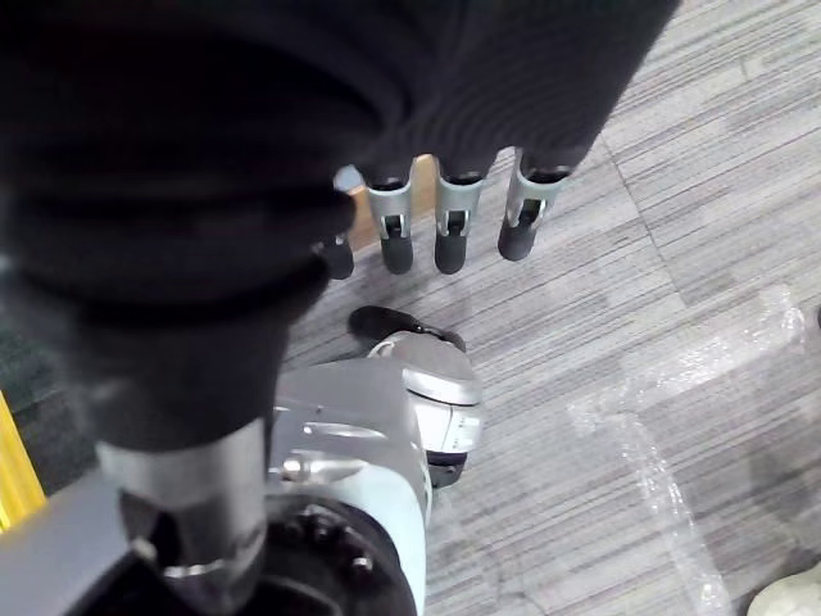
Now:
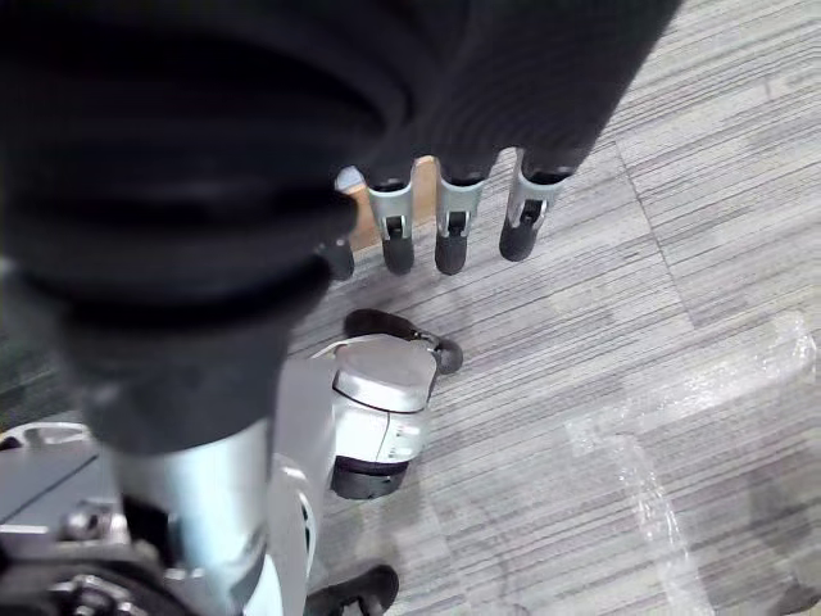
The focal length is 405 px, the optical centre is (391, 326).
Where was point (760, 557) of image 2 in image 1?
[762, 522]
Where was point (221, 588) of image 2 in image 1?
moved
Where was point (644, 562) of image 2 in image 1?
[651, 534]
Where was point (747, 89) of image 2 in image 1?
[724, 71]
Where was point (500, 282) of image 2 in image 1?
[497, 274]
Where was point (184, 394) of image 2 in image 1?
on the gripper
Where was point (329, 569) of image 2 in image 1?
hidden
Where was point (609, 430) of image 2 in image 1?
[611, 409]
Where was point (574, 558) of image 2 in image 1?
[583, 534]
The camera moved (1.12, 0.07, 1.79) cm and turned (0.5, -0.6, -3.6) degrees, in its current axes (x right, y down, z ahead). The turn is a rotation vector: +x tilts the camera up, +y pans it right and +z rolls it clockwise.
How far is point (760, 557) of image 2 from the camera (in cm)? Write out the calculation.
In image 1: (762, 522)
Lens distortion: small
Without the rotation = (762, 522) rotated by (-0.5, 0.6, 3.6) degrees = (758, 552)
Disparity in y = 552 - 557 = -5 px, too small to triangulate
Estimated depth ≈ 57.5 cm
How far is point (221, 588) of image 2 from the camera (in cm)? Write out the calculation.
In image 1: it moved, so can't triangulate
Estimated depth ≈ 15.4 cm
